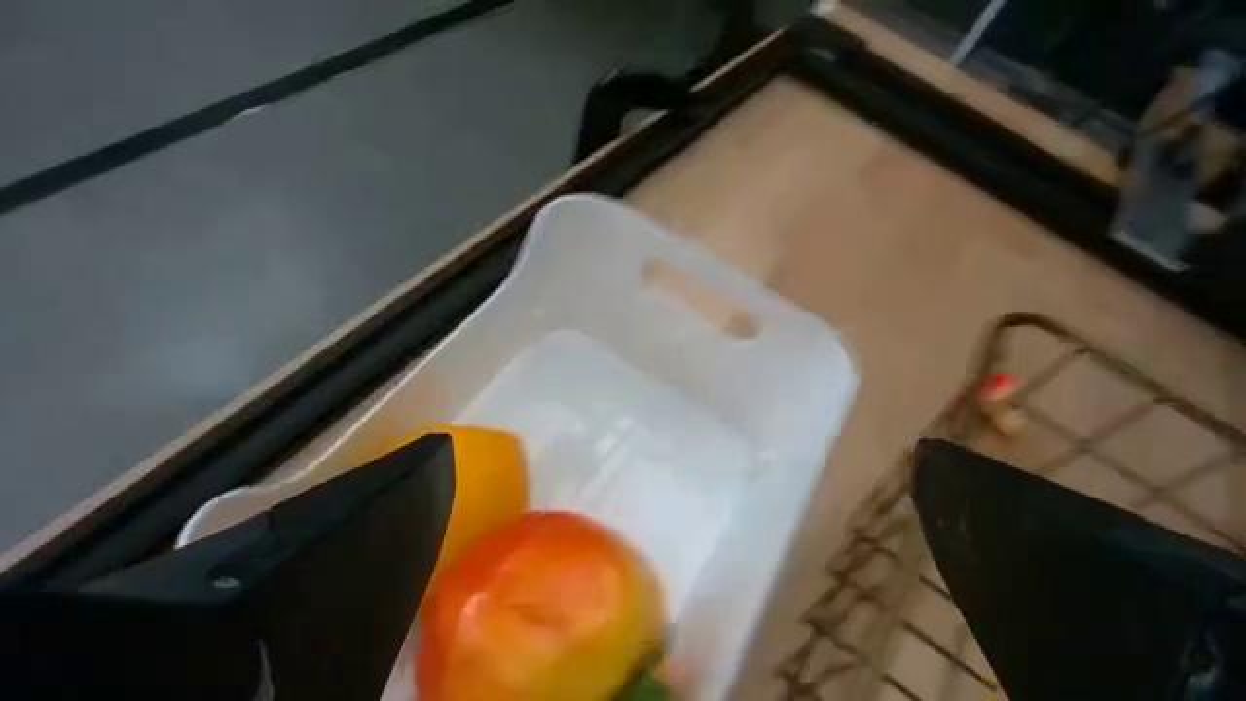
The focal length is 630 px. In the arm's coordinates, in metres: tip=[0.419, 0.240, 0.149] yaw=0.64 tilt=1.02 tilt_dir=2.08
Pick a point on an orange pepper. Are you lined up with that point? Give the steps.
Orange pepper: at (536, 608)
Spot straight below the gripper: (602, 608)
Offset right in the picture: about -0.018 m
Offset up in the picture: about -0.001 m
Picture right, in the arm's axes = (cos(yaw), sin(yaw)) = (cos(0.64), sin(0.64)) = (0.802, 0.597)
Picture up, in the arm's axes = (-sin(yaw), cos(yaw)) = (-0.597, 0.802)
Move = offset right * picture right + offset up * picture up = -0.018 * (0.802, 0.597) + (-0.001) * (-0.597, 0.802) = (-0.014, -0.012) m
Target = tip + move = (0.419, 0.240) + (-0.014, -0.012) = (0.405, 0.228) m
Distance to move = sqrt((-0.014)^2 + (-0.012)^2) = 0.018 m
Lined up (within 0.02 m)? 0.018 < 0.02, so yes
